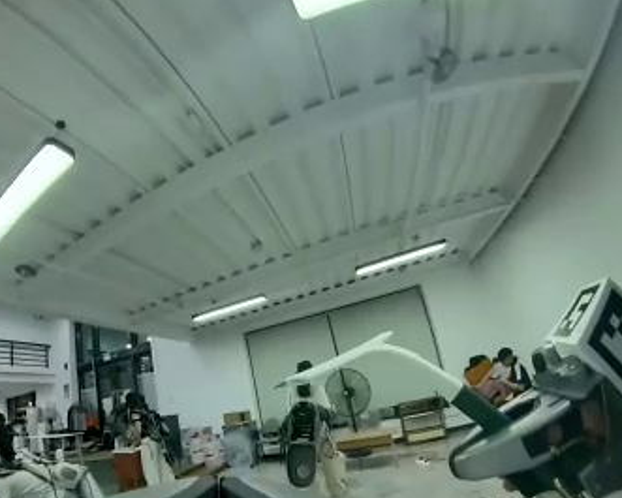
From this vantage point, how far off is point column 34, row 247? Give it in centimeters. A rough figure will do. 187 centimeters.
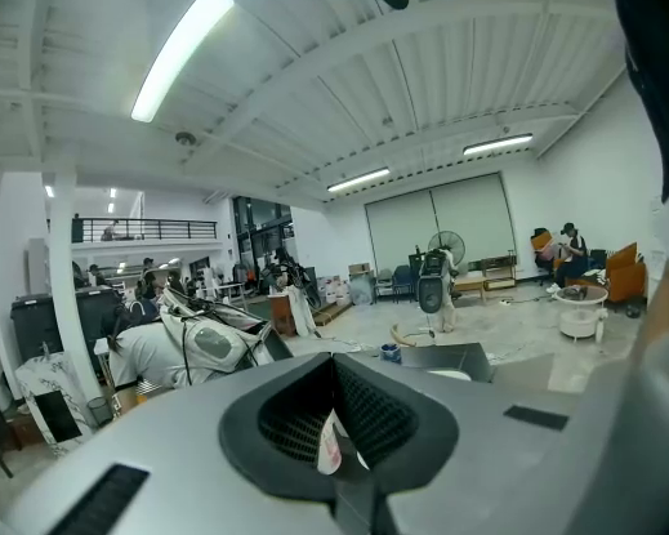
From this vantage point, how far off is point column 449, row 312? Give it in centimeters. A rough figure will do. 245 centimeters.
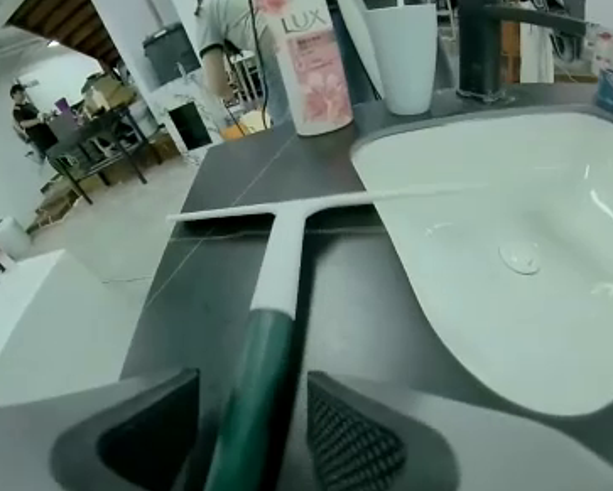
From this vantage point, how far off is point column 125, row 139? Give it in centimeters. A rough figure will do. 239 centimeters.
